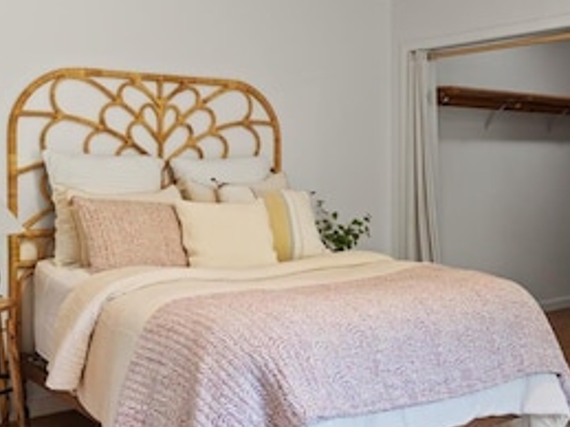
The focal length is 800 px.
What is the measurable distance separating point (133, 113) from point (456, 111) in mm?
2550

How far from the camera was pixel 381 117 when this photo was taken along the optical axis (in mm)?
5363

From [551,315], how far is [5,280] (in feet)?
13.5

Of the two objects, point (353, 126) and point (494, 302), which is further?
point (353, 126)

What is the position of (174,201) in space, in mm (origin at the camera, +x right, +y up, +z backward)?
(-523, 64, -3877)

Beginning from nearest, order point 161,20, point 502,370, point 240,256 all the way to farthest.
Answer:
1. point 502,370
2. point 240,256
3. point 161,20

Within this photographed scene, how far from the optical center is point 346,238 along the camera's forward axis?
4928 mm

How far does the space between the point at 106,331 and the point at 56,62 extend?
166 cm

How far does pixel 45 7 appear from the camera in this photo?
3.98 metres

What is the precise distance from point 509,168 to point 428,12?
1.66 m

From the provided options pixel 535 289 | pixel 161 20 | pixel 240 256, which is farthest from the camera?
pixel 535 289

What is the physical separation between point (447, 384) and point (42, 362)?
1947mm

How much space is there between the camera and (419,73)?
16.9 ft

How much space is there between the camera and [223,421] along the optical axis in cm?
237

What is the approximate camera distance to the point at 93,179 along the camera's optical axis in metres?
3.97

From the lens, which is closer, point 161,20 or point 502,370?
point 502,370

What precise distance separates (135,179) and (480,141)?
2926 mm

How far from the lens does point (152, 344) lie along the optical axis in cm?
268

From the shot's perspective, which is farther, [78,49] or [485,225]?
[485,225]

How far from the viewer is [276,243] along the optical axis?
156 inches

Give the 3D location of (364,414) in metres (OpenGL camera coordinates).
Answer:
(0.26, -0.64, -2.59)

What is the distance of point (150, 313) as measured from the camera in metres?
2.78

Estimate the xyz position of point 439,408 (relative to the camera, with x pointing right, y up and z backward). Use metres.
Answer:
(0.54, -0.68, -2.81)
